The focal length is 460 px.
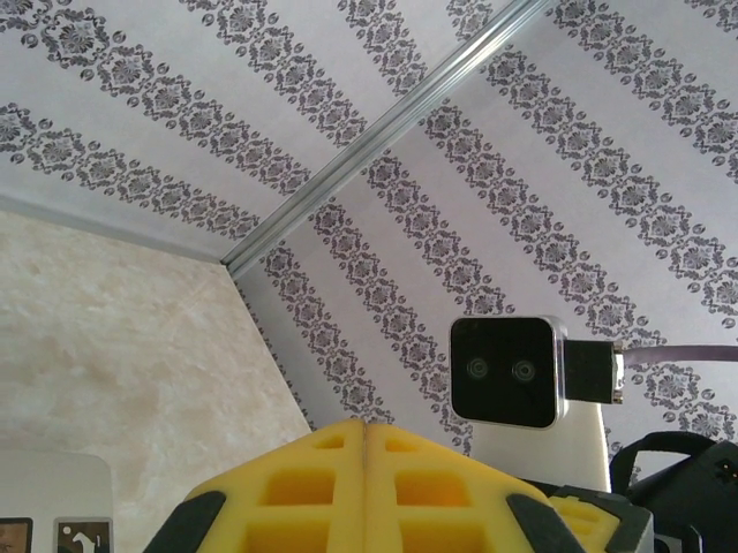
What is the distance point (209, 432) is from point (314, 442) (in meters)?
0.53

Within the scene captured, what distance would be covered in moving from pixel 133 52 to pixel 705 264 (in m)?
0.78

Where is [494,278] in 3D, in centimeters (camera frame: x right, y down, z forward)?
(21.3, -0.3, 72.9)

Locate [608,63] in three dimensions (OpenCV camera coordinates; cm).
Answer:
(38.8, -34.0, 70.4)

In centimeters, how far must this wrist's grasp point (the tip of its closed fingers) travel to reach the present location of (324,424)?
75.1

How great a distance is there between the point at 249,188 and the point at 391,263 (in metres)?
0.28

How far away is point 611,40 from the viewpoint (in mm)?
706

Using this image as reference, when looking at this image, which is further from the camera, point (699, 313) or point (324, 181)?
point (324, 181)

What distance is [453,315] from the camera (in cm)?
74.6

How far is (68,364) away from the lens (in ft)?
1.49

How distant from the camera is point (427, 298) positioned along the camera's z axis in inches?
30.21

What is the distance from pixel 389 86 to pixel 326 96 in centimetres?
12.2

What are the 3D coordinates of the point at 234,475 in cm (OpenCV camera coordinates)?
(-1.9, 3.0, 6.9)

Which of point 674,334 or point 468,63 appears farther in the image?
point 468,63

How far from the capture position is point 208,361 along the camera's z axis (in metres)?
0.64

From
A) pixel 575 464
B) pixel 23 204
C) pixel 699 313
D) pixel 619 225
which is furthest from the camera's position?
pixel 619 225

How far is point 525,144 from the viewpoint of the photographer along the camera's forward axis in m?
0.74

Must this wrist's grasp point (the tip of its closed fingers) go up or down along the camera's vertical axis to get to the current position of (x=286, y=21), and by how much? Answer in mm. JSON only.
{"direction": "up", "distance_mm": 362}

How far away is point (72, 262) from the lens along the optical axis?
0.55 meters

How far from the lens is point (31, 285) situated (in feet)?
1.57

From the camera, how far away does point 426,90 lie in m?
0.79

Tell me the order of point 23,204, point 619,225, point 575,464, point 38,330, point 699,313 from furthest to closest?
point 619,225
point 699,313
point 23,204
point 38,330
point 575,464

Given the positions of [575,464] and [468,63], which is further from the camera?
[468,63]

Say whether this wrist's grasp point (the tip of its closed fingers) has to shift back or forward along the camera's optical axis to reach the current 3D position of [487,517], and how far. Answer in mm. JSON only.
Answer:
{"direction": "back", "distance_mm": 35}

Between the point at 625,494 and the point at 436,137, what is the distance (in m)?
0.69

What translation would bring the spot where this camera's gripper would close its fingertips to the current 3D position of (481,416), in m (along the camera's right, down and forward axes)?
(0.046, 0.019, 0.083)

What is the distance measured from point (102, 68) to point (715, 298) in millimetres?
819
